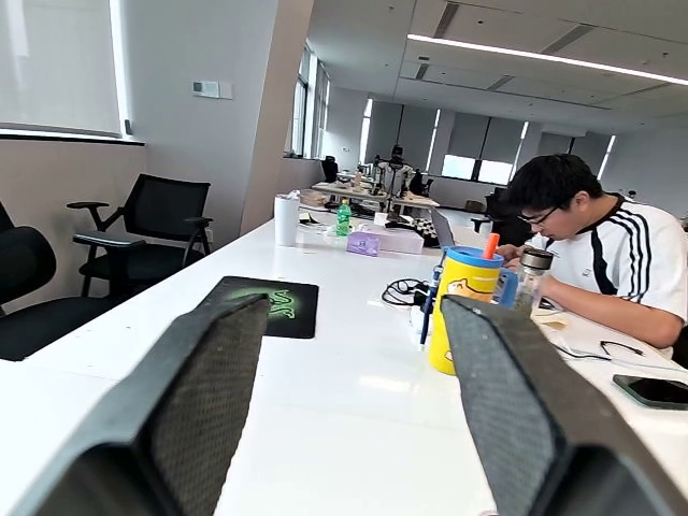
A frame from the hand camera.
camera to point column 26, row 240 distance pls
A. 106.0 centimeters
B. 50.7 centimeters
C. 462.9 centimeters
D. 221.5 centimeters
A. 106.0 centimeters
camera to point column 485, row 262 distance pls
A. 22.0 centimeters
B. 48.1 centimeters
B. 48.1 centimeters
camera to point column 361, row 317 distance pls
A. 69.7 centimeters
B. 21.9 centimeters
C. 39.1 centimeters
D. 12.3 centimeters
A. 69.7 centimeters
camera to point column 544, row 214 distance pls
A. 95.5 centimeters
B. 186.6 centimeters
A. 95.5 centimeters
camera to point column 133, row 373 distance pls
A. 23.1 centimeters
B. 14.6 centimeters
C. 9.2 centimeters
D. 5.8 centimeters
D. 5.8 centimeters
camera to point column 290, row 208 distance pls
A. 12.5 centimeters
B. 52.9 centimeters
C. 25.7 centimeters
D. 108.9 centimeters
D. 108.9 centimeters
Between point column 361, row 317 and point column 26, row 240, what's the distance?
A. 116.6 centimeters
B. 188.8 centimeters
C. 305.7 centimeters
A. 116.6 centimeters
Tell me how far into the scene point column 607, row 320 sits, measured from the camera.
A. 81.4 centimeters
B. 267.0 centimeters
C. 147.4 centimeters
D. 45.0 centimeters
A. 81.4 centimeters
